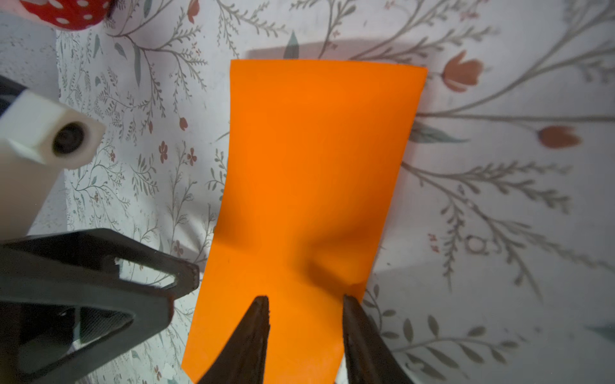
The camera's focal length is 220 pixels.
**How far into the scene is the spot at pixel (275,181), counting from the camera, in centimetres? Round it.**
It's about 11 centimetres away.

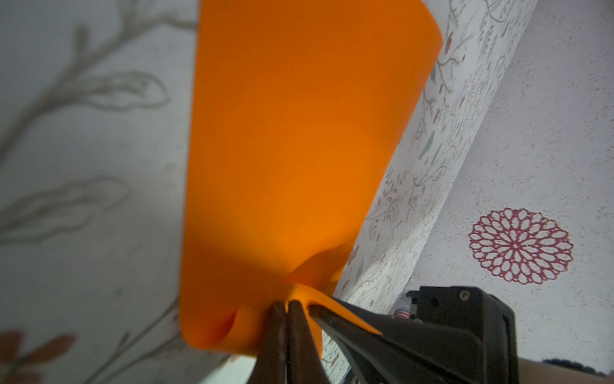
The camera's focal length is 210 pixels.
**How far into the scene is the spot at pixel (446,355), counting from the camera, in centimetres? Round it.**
It's about 10 centimetres away.

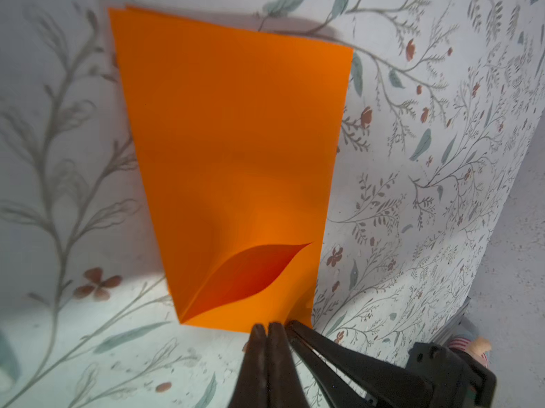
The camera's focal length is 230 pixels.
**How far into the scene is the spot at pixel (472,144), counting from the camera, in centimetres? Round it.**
It's about 28 centimetres away.

